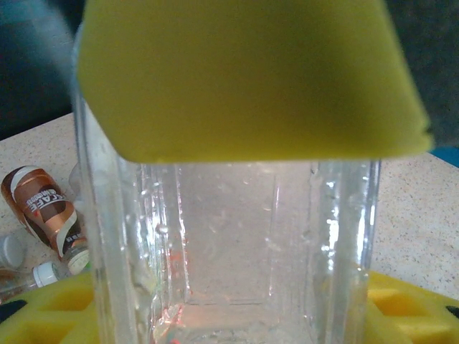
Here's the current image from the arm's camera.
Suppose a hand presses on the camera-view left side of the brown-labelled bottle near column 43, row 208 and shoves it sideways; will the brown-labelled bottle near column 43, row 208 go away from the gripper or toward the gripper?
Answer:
Toward the gripper.
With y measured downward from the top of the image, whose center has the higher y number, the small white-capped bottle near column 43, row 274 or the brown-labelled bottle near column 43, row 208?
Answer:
The small white-capped bottle.
